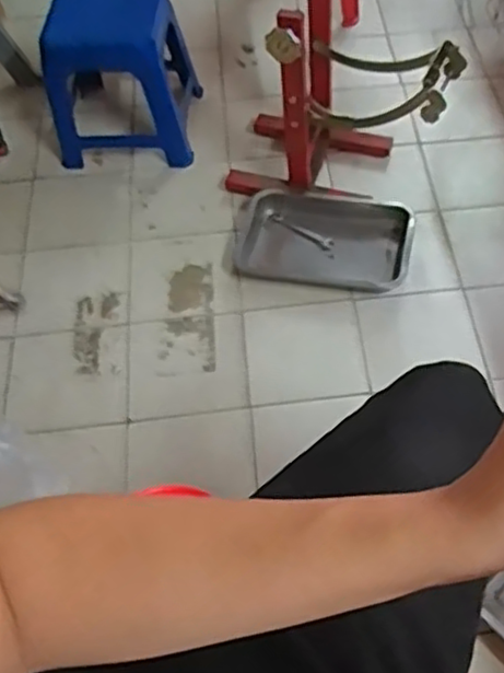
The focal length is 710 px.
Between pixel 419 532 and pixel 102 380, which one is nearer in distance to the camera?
pixel 419 532

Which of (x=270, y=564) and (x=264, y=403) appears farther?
(x=264, y=403)

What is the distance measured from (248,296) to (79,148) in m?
0.487

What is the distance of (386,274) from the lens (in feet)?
4.155

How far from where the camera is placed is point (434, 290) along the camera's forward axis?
1.230m

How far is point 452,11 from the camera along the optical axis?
1.654 meters

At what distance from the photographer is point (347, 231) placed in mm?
1326

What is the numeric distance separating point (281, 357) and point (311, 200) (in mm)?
330

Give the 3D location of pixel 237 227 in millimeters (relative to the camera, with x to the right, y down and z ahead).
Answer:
(-22, -199, 1350)

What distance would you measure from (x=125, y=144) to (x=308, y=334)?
564mm

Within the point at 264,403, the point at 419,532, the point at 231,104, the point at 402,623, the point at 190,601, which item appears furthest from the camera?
the point at 231,104

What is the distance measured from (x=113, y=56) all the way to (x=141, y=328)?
47.8 centimetres

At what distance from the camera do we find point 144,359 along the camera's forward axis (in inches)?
47.78

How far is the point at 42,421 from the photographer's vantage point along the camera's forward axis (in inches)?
45.30

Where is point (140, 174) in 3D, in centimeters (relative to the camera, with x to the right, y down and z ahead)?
(-21.5, -31.6, 147.5)

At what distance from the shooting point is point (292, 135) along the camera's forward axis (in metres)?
1.278

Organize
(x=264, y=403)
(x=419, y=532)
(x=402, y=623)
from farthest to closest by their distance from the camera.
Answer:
(x=264, y=403), (x=402, y=623), (x=419, y=532)

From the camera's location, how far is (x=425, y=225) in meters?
1.315

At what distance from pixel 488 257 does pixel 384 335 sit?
257 mm

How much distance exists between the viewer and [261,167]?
1.427 meters

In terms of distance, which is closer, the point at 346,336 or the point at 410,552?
the point at 410,552

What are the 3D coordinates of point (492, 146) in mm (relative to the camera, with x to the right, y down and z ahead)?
(484, -380, 1415)

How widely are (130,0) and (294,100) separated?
0.382m
